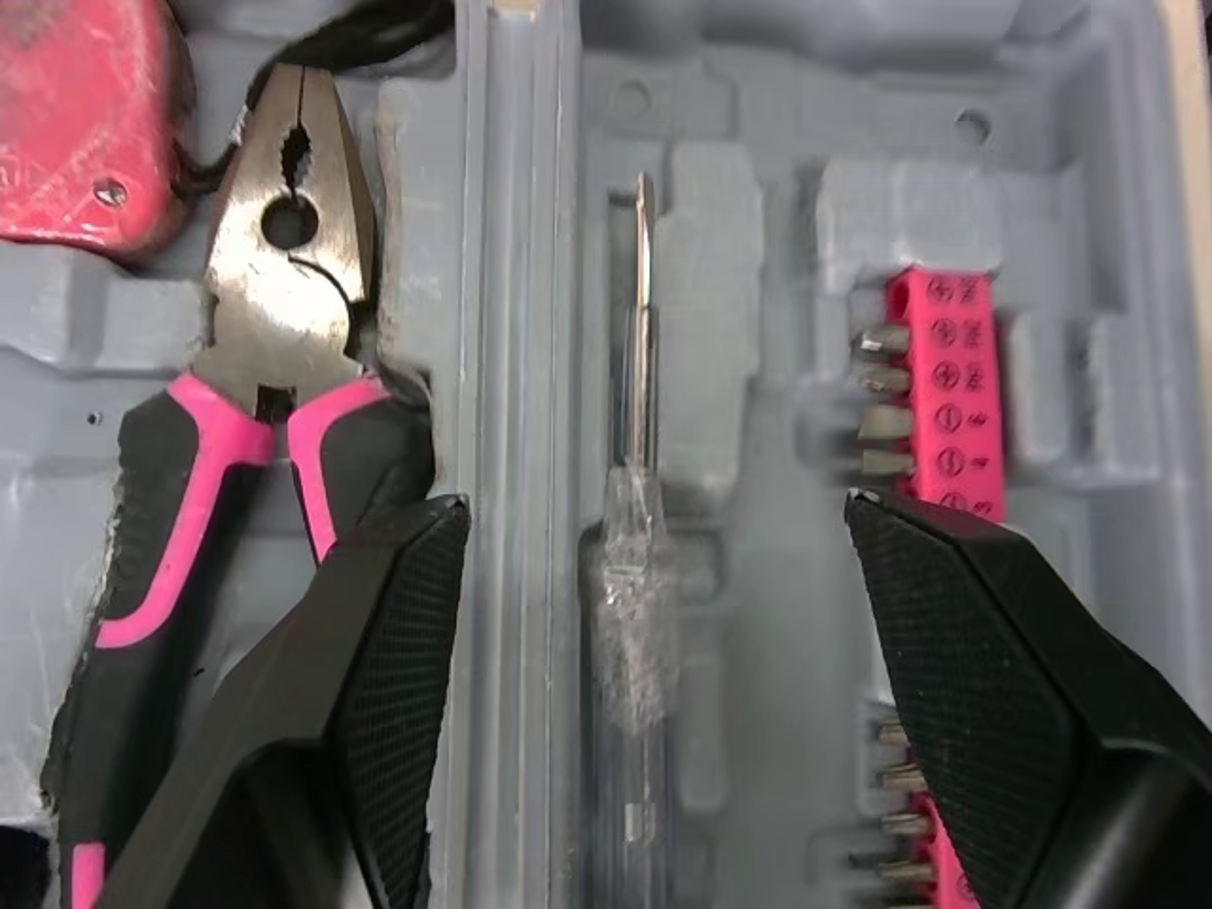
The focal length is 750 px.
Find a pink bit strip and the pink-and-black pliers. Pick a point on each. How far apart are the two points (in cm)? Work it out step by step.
Pink bit strip: pixel (233, 440), depth ≈ 11.2 cm
Pink-and-black pliers: pixel (292, 245), depth ≈ 12.1 cm
Gap across the image ≈ 3.2 cm
Depth gap = 12.1 - 11.2 = 0.9 cm
Distance = √(gap across the image² + depth gap²) = √(3.2² + 0.9²) = 3.3 cm
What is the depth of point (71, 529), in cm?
11.6
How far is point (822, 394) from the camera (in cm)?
13.3
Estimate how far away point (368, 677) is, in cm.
6.4
